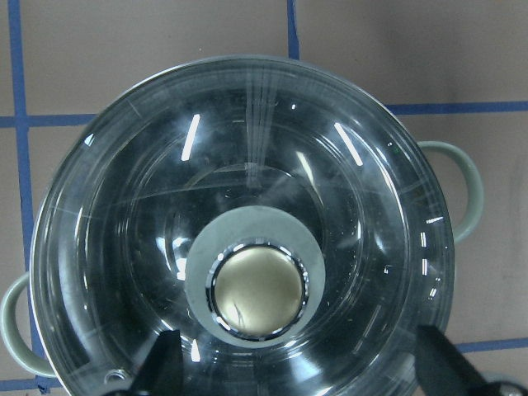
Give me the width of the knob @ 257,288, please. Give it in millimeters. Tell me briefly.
Maybe 38 millimetres.
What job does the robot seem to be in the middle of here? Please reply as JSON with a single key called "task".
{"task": "handling a pot with a glass lid, perhaps reaching for the lid"}
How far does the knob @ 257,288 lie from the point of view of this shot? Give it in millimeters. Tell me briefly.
It's roughly 160 millimetres from the lens.
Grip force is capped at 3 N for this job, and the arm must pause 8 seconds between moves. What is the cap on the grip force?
3 N
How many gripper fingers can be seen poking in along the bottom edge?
Two fingers
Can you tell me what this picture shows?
A pot with a clear glass lid and pale green side handles, seen from above on a brownish-grey tiled surface with blue lines, with dark gripper fingers at the bottom edge.
